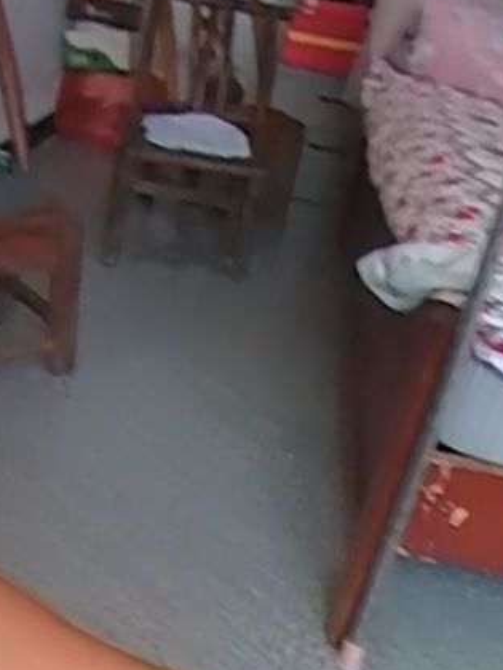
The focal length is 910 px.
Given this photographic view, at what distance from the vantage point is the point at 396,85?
73.40 inches

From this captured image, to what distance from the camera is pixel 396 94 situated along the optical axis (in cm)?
185.5

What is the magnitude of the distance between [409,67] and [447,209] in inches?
29.12

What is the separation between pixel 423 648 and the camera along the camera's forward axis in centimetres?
114.9

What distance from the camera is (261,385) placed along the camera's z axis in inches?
68.91

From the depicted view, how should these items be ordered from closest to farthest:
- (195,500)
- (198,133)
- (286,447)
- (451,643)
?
1. (451,643)
2. (195,500)
3. (286,447)
4. (198,133)

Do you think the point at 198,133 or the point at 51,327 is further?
the point at 198,133

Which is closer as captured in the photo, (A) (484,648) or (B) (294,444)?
(A) (484,648)

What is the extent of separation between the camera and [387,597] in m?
1.21

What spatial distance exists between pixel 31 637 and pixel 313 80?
6.923 ft

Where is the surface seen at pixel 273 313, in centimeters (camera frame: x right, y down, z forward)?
(4.8, -4.6, 205.9)

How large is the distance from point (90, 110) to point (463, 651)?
6.350ft

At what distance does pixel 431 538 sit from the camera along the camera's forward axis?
1054 millimetres

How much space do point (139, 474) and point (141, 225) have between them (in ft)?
2.85

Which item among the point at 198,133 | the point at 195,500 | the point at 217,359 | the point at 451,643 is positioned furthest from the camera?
the point at 198,133

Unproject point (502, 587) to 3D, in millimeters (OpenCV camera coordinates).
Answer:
(353, 357, 1289)

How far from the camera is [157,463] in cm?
143.3

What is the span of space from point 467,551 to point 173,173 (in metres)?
1.27

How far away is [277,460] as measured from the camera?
4.917ft

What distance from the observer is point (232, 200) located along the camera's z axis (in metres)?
2.04

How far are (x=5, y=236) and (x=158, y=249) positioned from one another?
72.3cm

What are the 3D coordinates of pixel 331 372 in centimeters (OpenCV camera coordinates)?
(16.1, 7.8, 187.3)

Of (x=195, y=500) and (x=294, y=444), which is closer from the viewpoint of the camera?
(x=195, y=500)
